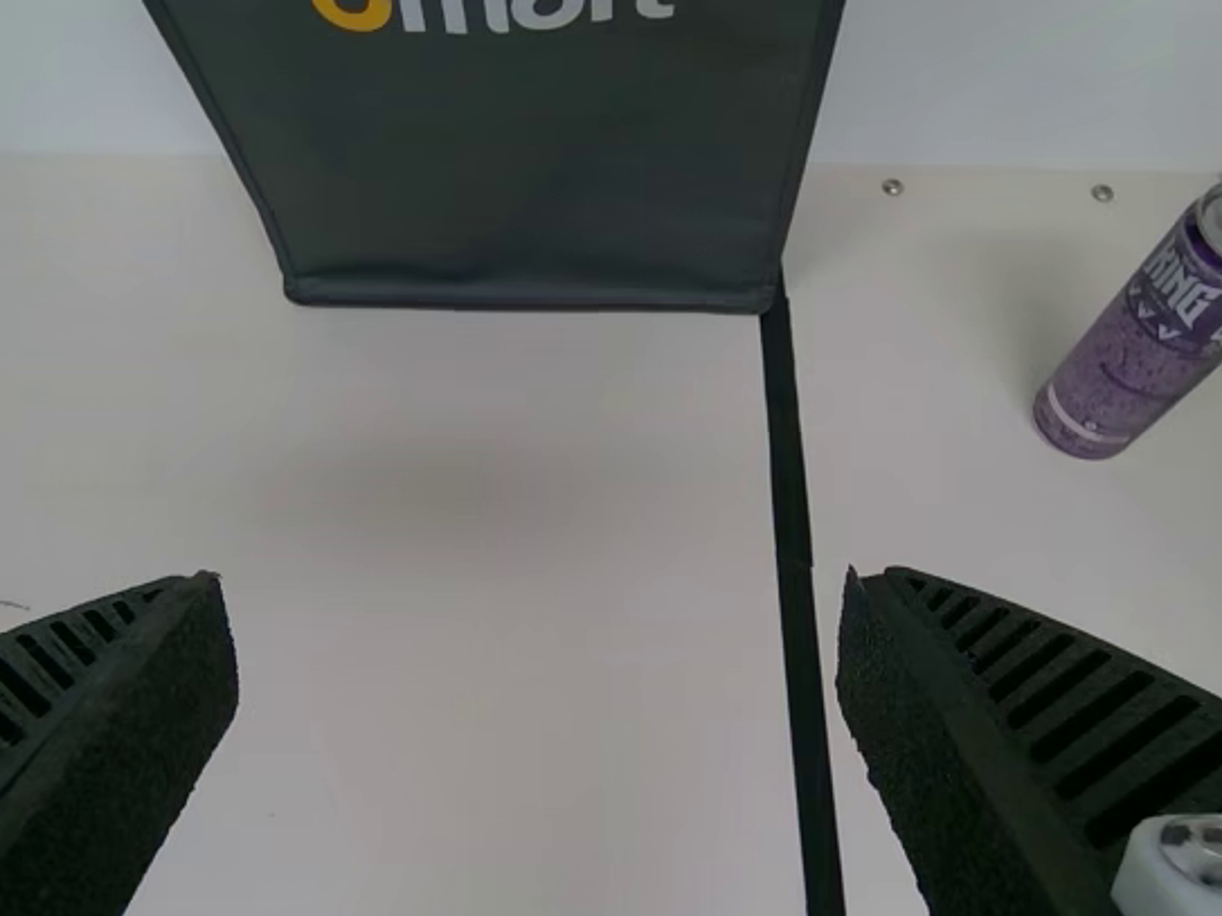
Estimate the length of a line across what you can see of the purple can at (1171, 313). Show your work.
Actual span ~ 6.0 cm
Opposite edges: (1134, 273), (1219, 366)
Apparent span = sqrt((1219 - 1134)**2 + (366 - 273)**2) = 126 px
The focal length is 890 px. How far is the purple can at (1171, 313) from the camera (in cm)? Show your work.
Distance from the camera = focal length * actual span / apparent span = 890 * 6.0 / 126 = 42.4 cm
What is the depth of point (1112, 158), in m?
0.590
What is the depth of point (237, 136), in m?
0.436
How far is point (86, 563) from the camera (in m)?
0.468
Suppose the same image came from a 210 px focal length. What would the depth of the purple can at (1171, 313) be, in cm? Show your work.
Distance from the camera = focal length * actual span / apparent span = 210 * 6.0 / 126 = 10.0 cm
